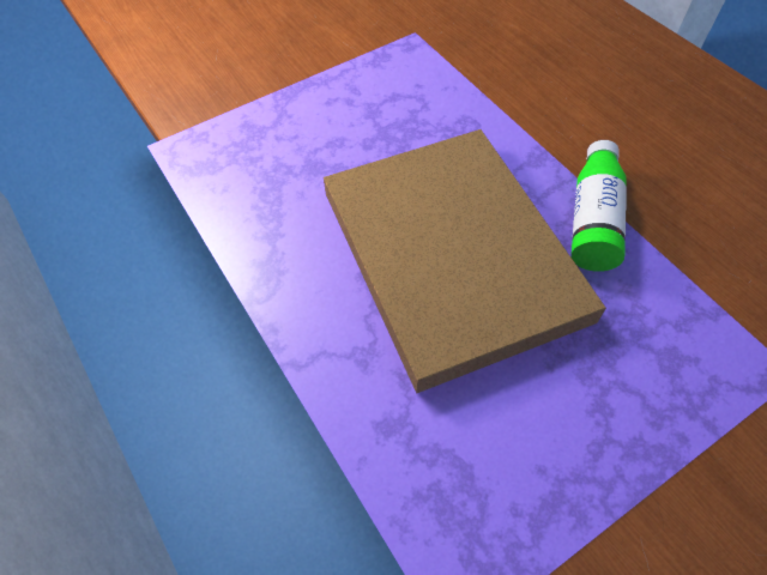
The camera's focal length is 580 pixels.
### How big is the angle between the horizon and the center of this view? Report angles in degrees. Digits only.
58

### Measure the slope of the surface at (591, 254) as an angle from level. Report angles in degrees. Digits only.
90

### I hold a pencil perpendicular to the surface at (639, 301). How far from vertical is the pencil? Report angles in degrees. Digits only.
0

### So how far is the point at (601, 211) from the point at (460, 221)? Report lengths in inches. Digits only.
4.9

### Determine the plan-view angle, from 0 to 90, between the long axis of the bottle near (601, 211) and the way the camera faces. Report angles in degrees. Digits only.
15

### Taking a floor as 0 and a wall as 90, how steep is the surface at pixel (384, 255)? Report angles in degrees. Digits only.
0

